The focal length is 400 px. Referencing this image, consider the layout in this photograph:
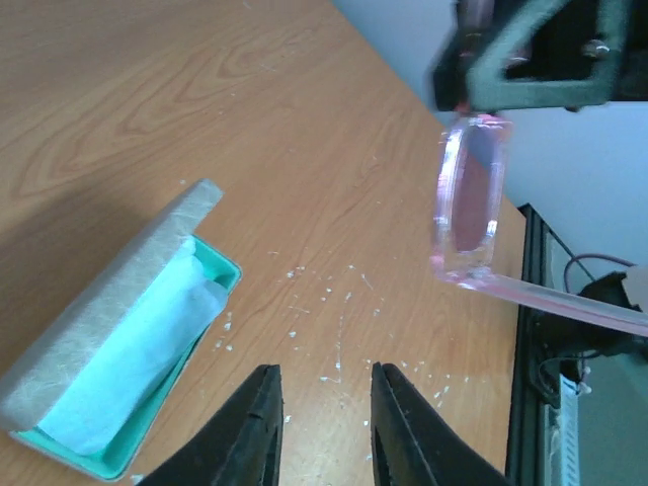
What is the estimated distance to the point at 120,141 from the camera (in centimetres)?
32.2

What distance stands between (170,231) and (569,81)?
0.659 ft

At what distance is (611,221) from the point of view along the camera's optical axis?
2.482ft

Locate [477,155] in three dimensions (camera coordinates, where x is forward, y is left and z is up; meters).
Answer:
(0.151, -0.060, 0.034)

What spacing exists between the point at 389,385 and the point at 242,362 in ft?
0.794

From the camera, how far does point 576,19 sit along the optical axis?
0.146 meters

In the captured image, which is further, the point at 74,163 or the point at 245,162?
the point at 245,162

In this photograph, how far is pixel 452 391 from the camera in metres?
0.428

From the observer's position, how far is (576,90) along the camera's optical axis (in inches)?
5.88

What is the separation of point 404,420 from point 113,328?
16.5 centimetres

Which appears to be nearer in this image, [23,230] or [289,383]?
[23,230]

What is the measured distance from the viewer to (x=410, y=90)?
0.696 m

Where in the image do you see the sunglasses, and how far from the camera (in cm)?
(468, 193), 15.3 cm

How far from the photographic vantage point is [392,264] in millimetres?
460

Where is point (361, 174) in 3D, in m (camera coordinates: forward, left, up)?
(0.500, -0.052, 0.088)

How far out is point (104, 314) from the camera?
18.6 cm

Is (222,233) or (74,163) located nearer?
(74,163)

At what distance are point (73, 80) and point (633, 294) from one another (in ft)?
2.015
